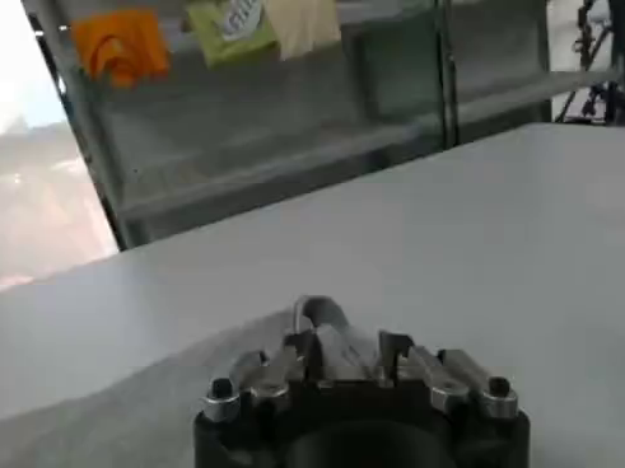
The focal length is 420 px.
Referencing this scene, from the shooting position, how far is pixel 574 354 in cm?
24.9

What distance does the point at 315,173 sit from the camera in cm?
159.2

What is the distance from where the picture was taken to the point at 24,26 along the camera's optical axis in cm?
134.5

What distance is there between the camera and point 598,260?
0.34 meters

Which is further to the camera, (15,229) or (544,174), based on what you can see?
(15,229)

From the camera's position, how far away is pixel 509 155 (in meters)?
0.65

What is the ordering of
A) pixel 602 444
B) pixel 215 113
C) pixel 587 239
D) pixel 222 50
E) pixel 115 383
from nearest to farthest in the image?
pixel 602 444 < pixel 115 383 < pixel 587 239 < pixel 222 50 < pixel 215 113

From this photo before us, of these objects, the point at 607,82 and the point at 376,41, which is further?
the point at 607,82

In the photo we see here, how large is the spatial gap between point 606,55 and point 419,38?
3.843ft

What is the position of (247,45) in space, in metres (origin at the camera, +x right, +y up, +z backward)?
(-0.162, 0.472, -1.056)

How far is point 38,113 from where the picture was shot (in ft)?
4.68

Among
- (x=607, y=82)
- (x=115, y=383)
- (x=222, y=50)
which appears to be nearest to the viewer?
(x=115, y=383)

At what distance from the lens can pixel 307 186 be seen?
5.238 ft

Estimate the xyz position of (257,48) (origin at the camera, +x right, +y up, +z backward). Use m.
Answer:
(-0.138, 0.467, -1.067)

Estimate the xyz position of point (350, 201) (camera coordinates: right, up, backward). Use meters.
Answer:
(0.054, 0.045, -0.589)

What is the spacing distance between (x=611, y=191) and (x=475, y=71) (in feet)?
5.00

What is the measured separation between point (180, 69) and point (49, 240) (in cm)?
79.6

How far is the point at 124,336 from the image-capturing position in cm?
37.1

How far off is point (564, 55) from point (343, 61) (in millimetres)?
1176

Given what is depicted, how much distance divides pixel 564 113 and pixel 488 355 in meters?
2.24

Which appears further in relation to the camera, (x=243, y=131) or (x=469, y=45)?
(x=469, y=45)

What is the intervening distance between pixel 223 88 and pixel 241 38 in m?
0.40

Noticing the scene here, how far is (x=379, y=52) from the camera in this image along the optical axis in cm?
150.0
